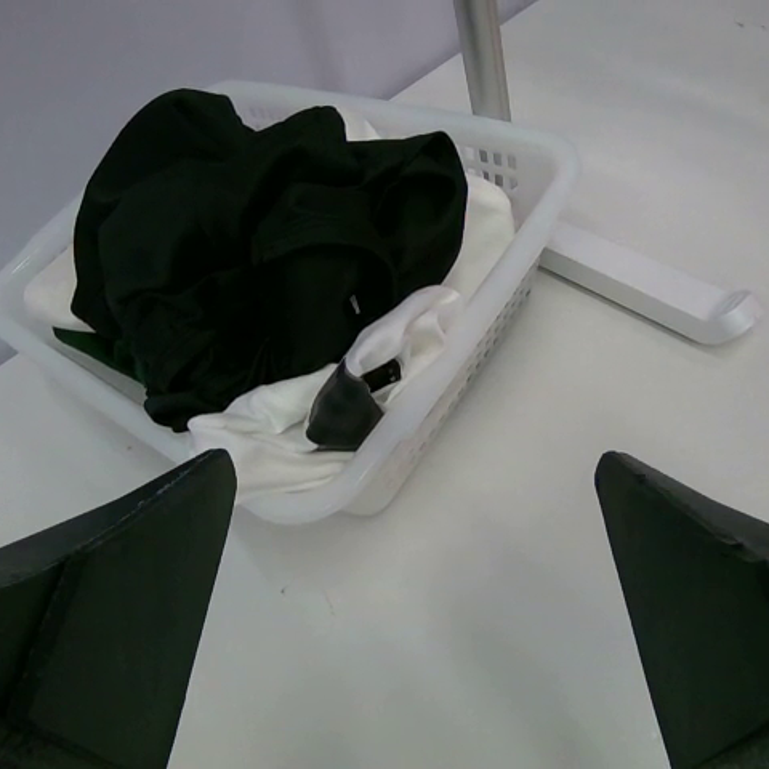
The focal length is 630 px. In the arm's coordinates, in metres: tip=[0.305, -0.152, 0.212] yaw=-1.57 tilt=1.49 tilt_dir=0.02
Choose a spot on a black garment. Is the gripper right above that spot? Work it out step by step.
Black garment: pixel (239, 252)
Going straight down, the gripper lands at: (535, 657)
Offset right in the picture ≈ -0.106 m
Offset up in the picture ≈ 0.157 m
Picture right, in the arm's axes = (cos(yaw), sin(yaw)) = (cos(-1.57), sin(-1.57)) = (0.001, -1.000)
Picture up, in the arm's axes = (-sin(yaw), cos(yaw)) = (1.000, 0.001)
Move = offset right · picture right + offset up · picture up = -0.106 · (0.001, -1.000) + 0.157 · (1.000, 0.001) = (0.157, 0.106) m
Target = tip + move = (0.305, -0.152) + (0.157, 0.106) = (0.462, -0.046) m
Length of the move = √(0.157² + 0.106²) = 0.189 m
Lined up (within 0.02 m)? 0.189 ≥ 0.02, so no
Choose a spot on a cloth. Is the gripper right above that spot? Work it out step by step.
Cloth: pixel (260, 428)
Going straight down, the gripper lands at: (535, 657)
Offset right in the picture ≈ -0.099 m
Offset up in the picture ≈ 0.077 m
Picture right, in the arm's axes = (cos(yaw), sin(yaw)) = (cos(-1.57), sin(-1.57)) = (0.001, -1.000)
Picture up, in the arm's axes = (-sin(yaw), cos(yaw)) = (1.000, 0.001)
Move = offset right · picture right + offset up · picture up = -0.099 · (0.001, -1.000) + 0.077 · (1.000, 0.001) = (0.077, 0.099) m
Target = tip + move = (0.305, -0.152) + (0.077, 0.099) = (0.382, -0.053) m
Length of the move = √(0.077² + 0.099²) = 0.125 m
Lined up (within 0.02 m)? 0.125 ≥ 0.02, so no
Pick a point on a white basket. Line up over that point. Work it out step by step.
White basket: pixel (534, 164)
Going straight down, the gripper lands at: (535, 657)
Offset right in the picture ≈ 0.037 m
Offset up in the picture ≈ 0.246 m
Picture right, in the arm's axes = (cos(yaw), sin(yaw)) = (cos(-1.57), sin(-1.57)) = (0.001, -1.000)
Picture up, in the arm's axes = (-sin(yaw), cos(yaw)) = (1.000, 0.001)
Move = offset right · picture right + offset up · picture up = 0.037 · (0.001, -1.000) + 0.246 · (1.000, 0.001) = (0.246, -0.037) m
Target = tip + move = (0.305, -0.152) + (0.246, -0.037) = (0.551, -0.189) m
Length of the move = √(0.246² + (-0.037)²) = 0.249 m
Lined up before moving (within 0.02 m)? 0.249 ≥ 0.02, so no
